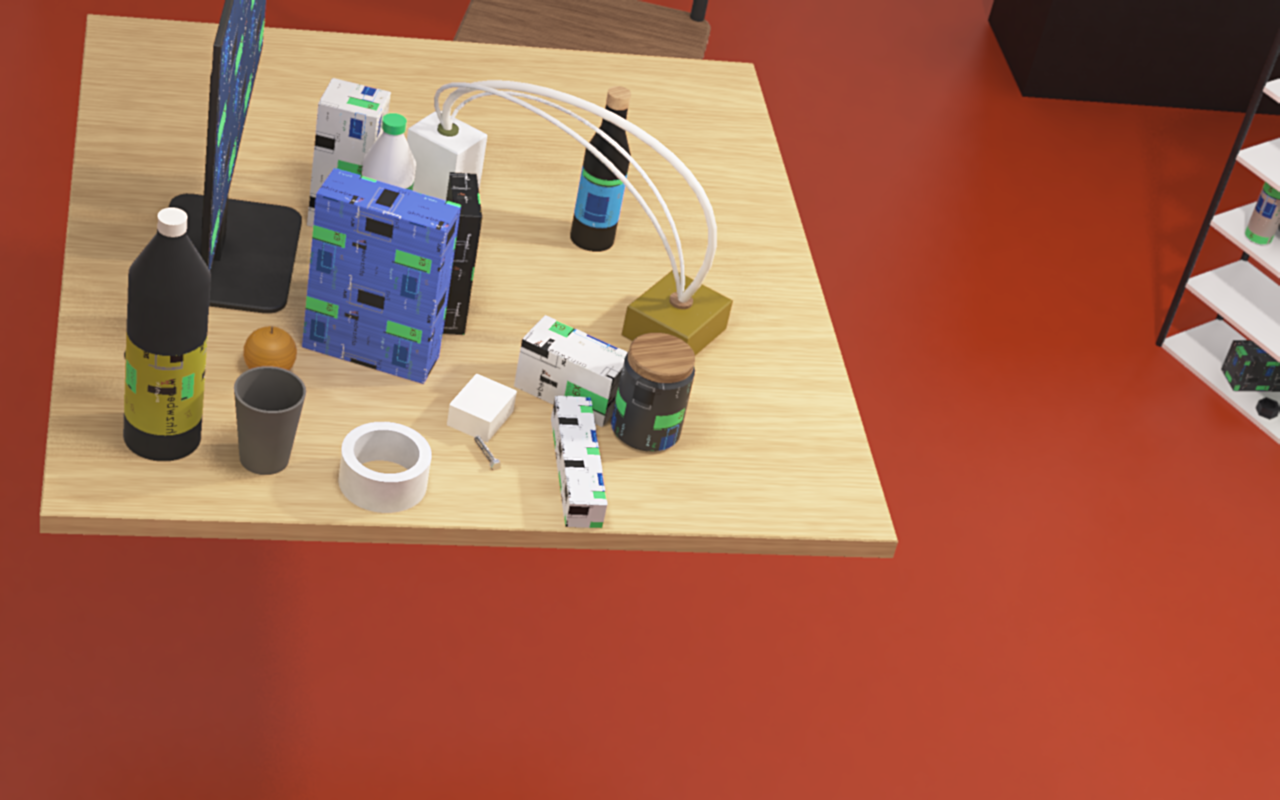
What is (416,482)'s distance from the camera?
2.615 metres

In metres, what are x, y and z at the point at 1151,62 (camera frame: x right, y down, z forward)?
(1.149, -0.758, 5.220)

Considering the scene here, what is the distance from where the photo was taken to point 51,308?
13.514ft

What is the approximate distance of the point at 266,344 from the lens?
8.953 ft

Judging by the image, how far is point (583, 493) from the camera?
8.680 feet

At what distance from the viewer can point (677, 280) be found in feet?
9.547

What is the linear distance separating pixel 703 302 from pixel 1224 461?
174.6 centimetres

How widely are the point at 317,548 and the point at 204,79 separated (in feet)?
2.883

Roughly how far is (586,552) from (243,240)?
1.108 metres

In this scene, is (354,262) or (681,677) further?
(681,677)

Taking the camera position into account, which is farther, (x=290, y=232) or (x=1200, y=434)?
(x=1200, y=434)

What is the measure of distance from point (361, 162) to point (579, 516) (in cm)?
59.1

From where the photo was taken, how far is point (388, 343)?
278.0cm

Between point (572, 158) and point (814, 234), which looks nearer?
point (572, 158)

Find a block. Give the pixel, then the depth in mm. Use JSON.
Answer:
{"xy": [481, 408], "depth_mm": 2738}

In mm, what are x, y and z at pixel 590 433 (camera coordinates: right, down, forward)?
(-58, 39, 2728)

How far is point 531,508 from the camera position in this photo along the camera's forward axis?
105.06 inches

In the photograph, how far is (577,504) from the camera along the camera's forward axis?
2632 millimetres
